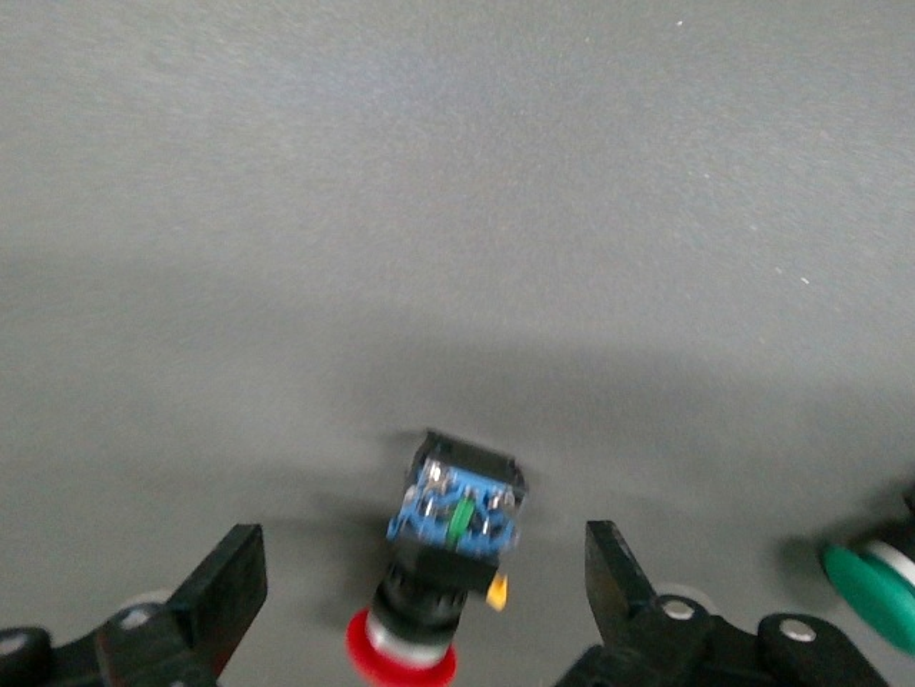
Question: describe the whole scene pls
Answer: Two black gripper fingers come in from the bottom corners over a mostly empty grey surface. Between them lies a push-button switch with a red cap, a black body, a blue section and a small yellow tab. Another part with a green round cap is cut off at the right edge, and soft shadows fall across the surface.

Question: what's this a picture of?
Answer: A wrist camera view of a grey surface with a red push-button switch lying between two black gripper fingers and a green-capped one partly in view at the right edge.

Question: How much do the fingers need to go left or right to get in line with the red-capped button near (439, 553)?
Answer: Estimate: 0.004 metres right.

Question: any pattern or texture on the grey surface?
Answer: It's mostly plain with a fine grainy look and a few tiny white specks.

